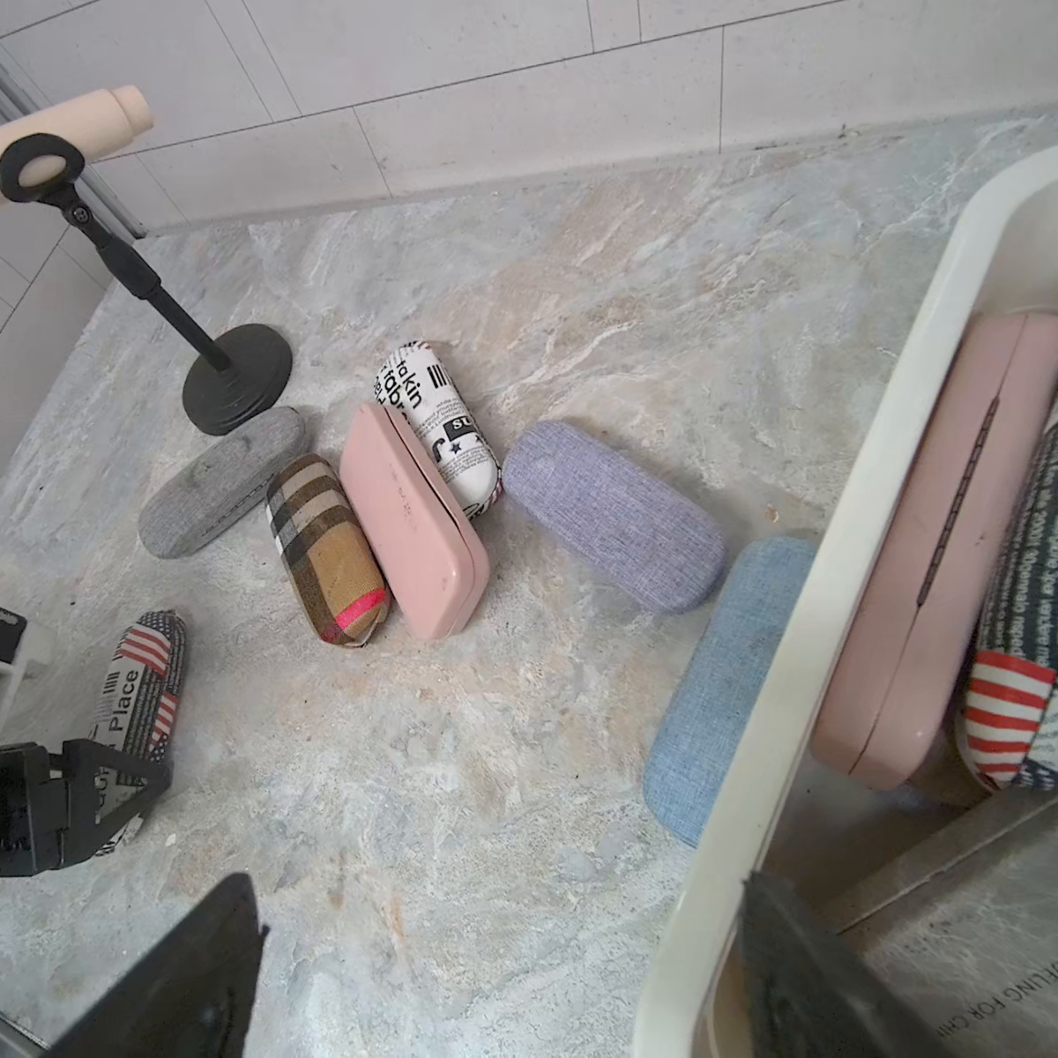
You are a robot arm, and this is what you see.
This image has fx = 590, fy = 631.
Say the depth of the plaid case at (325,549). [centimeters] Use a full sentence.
The plaid case at (325,549) lies at roughly 42.0 cm from the camera.
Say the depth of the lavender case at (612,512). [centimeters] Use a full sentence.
The lavender case at (612,512) lies at roughly 36.2 cm from the camera.
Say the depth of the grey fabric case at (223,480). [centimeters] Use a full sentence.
The grey fabric case at (223,480) lies at roughly 49.4 cm from the camera.
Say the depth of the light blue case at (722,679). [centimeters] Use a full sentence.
The light blue case at (722,679) lies at roughly 29.7 cm from the camera.
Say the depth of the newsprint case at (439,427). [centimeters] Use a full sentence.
The newsprint case at (439,427) lies at roughly 42.9 cm from the camera.
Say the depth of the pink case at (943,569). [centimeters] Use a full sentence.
The pink case at (943,569) lies at roughly 18.6 cm from the camera.
